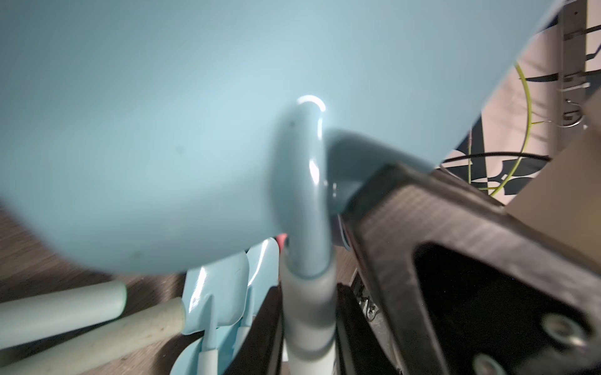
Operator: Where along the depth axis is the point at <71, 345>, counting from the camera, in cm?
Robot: 13.7cm
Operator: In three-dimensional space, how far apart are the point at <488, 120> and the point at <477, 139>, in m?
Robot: 0.051m
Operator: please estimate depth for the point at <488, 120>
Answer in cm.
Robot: 56.6cm
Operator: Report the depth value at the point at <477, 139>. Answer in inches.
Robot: 23.3in
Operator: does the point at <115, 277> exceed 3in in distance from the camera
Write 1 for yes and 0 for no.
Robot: 1
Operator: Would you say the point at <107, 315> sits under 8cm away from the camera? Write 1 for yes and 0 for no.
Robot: 0
